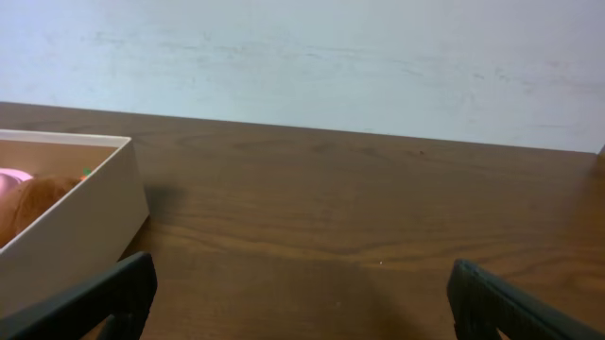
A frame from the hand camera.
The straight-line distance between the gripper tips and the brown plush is 26 centimetres.
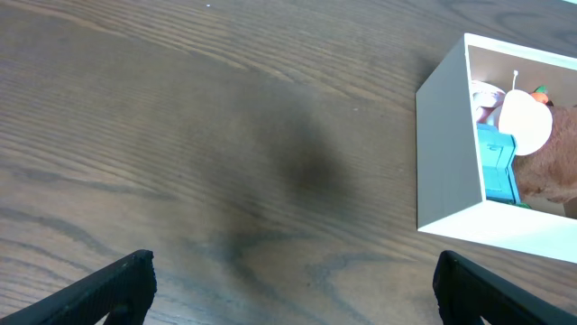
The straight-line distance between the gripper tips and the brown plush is 33 centimetres.
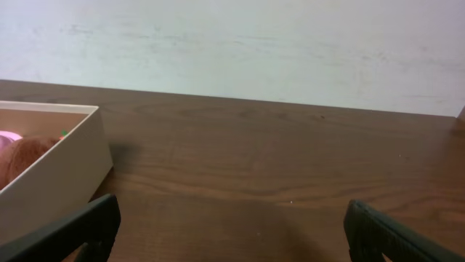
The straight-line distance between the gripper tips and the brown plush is 26 centimetres.
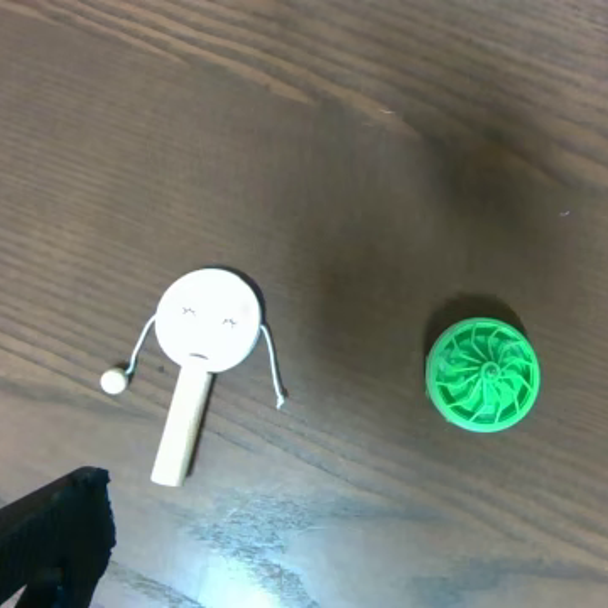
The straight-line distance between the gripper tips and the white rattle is 19 centimetres.
